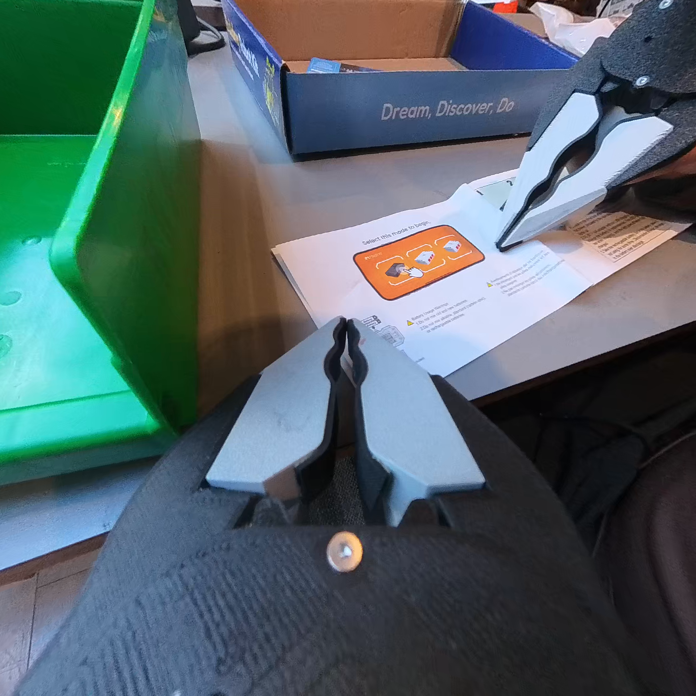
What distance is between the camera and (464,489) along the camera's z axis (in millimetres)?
64

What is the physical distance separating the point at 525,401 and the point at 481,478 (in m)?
0.276

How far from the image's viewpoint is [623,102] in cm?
19.0

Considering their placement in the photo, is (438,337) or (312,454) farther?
(438,337)

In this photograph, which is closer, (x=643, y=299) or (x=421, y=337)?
(x=421, y=337)

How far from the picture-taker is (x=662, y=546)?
0.184m

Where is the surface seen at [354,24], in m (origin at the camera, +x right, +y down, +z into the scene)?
(0.008, -0.408, 0.369)

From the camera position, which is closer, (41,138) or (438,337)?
(438,337)

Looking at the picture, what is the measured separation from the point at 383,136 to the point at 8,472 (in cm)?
32.4

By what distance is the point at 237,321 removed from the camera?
16.9cm

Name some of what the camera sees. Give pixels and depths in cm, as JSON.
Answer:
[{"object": "grey worktop", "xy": [241, 211], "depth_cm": 21.8}, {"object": "green plastic bin", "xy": [124, 233], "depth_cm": 7.4}, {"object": "orange picture panel", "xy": [418, 261], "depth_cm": 20.9}, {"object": "white folded instruction leaflet", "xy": [444, 301], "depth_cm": 19.2}, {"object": "blue cardboard box", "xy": [406, 113], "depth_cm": 26.1}]

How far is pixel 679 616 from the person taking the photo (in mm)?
160

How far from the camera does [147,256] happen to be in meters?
0.090

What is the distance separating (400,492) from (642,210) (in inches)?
14.31

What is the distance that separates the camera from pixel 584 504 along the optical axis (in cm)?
22.3

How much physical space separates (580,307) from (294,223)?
8.30 inches

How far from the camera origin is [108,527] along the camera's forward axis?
0.374ft

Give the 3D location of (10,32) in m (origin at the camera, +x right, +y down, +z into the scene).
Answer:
(-0.221, -0.207, 0.192)
